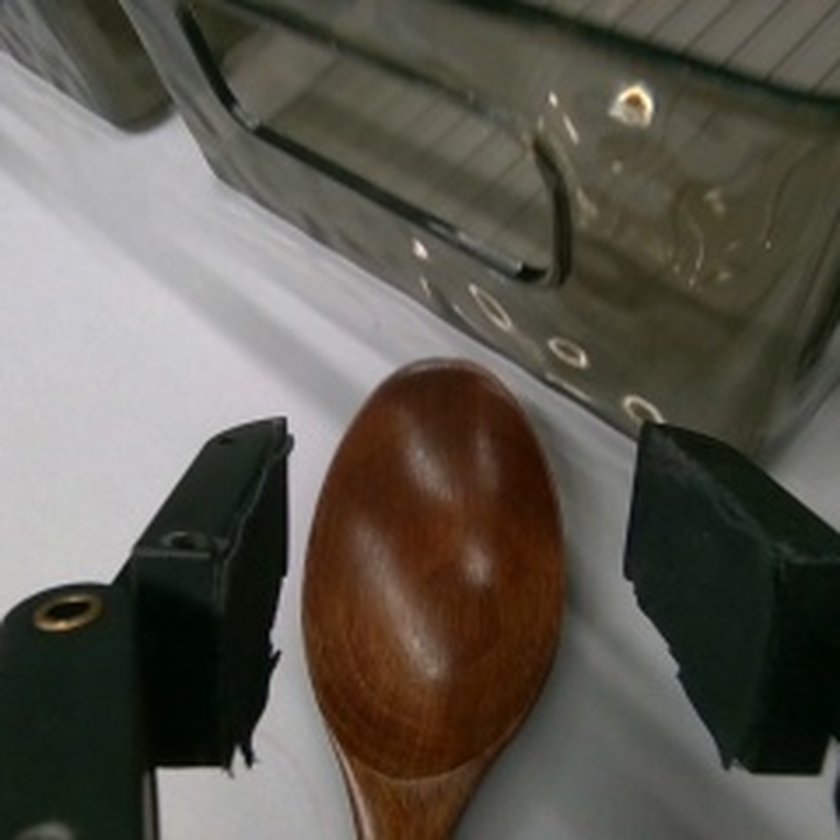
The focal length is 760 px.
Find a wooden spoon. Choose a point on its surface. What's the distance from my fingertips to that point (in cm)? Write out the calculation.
Where the fingertips would meet: at (443, 477), depth: about 11.2 cm
Wooden spoon: at (435, 568), depth: about 11.1 cm
Forward = object depth - fingertip depth = 11.1 - 11.2 = -0.1 cm
Right of the fingertips: about -0.1 cm
Down from the fingertips: about 1.3 cm
Total distance = sqrt(forward^2 + right^2 + down^2) = sqrt((-0.1)^2 + (-0.1)^2 + 1.3^2) = 1.3 cm
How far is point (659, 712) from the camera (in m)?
0.111
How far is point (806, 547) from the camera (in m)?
0.067
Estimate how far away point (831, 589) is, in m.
0.065
